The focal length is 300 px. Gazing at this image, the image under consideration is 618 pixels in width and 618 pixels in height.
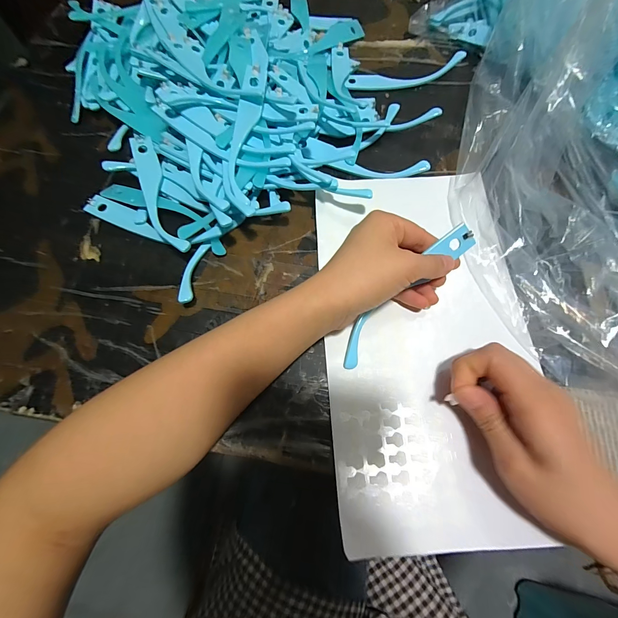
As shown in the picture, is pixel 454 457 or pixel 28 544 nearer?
pixel 28 544

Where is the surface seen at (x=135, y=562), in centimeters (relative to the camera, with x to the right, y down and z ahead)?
(-48.5, 70.8, 85.1)

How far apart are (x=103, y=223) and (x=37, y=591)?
267mm

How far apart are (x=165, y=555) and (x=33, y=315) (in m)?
0.97

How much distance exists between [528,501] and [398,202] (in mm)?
248

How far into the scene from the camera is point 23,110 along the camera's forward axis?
0.33 m

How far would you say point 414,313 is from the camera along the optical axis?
0.842ft

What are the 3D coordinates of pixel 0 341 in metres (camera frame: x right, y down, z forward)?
(-0.250, 0.026, 0.246)

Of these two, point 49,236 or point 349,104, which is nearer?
point 49,236

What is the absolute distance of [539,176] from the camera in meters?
0.28

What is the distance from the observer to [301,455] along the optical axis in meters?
0.22

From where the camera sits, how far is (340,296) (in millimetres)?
192

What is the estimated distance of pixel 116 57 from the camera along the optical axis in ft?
1.07

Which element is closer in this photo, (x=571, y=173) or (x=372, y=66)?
(x=571, y=173)

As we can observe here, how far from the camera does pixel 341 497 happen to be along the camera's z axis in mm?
207

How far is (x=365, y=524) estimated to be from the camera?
0.20 metres

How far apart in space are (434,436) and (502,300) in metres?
0.13

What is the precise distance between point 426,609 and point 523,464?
0.27 metres

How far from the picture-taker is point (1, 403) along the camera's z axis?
9.03 inches

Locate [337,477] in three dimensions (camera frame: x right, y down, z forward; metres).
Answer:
(0.020, 0.117, 0.213)

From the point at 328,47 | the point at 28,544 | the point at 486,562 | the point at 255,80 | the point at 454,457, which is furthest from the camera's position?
the point at 486,562

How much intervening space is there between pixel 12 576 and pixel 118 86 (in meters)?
0.41

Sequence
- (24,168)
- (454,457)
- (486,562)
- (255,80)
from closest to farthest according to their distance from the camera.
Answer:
(454,457), (255,80), (24,168), (486,562)
